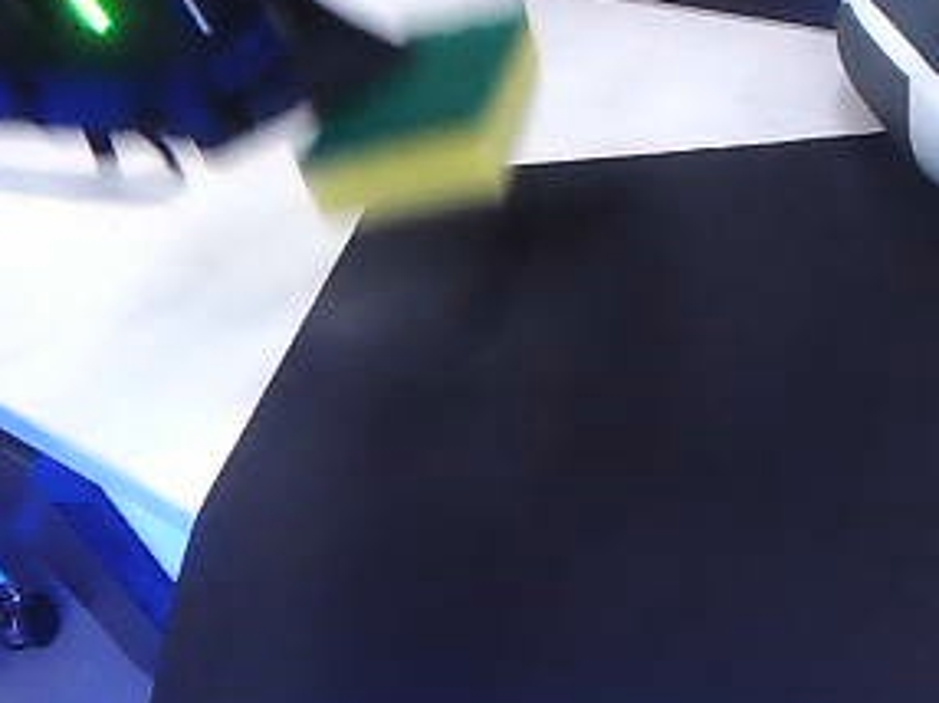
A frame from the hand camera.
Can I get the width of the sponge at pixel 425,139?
3.3 in
